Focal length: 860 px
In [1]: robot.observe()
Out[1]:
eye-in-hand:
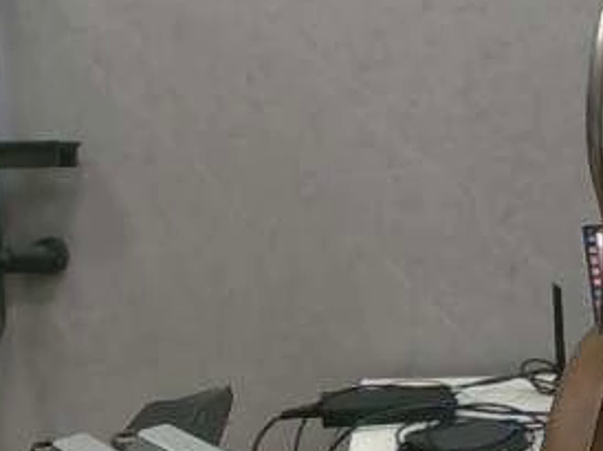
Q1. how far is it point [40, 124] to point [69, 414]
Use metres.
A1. 0.47 m.

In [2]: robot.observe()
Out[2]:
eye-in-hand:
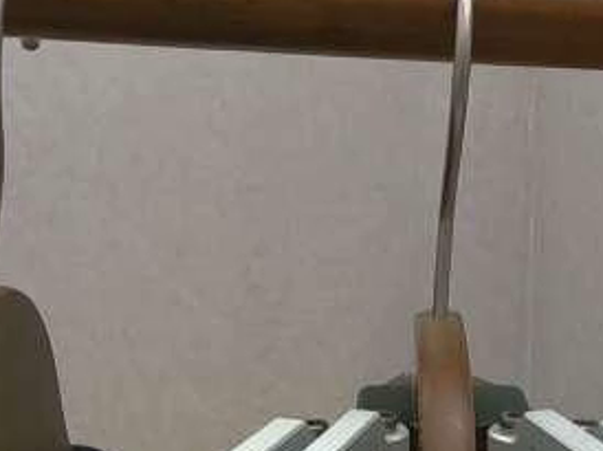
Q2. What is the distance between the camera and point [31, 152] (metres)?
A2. 2.00 m.

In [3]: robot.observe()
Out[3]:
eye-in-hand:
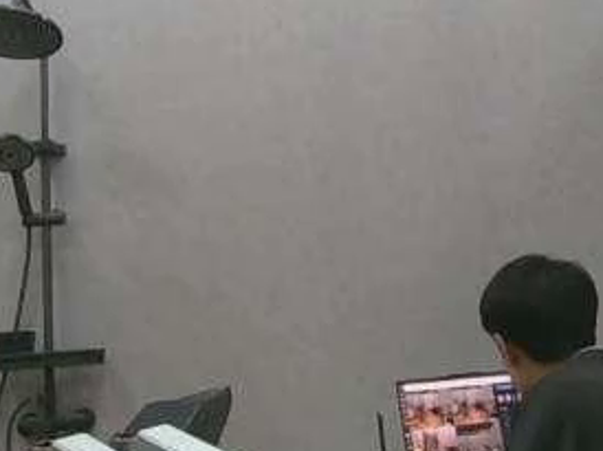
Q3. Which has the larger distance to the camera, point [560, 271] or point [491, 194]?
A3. Point [491, 194].

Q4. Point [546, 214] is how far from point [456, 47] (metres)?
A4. 0.54 m.

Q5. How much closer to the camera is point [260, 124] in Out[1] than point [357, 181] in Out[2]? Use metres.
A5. 0.82 m.

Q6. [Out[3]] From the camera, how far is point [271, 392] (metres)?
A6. 2.34 m.

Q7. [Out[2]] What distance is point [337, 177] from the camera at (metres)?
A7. 2.18 m.

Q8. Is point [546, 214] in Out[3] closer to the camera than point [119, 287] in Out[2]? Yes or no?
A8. No.

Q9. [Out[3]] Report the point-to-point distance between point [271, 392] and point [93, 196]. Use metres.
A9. 0.72 m.

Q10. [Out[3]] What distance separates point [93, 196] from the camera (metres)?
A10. 2.42 m.

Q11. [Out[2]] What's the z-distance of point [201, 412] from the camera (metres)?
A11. 2.10 m.

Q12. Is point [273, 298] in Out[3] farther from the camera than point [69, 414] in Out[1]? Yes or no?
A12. Yes.

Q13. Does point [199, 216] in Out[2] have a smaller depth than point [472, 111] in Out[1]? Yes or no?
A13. No.

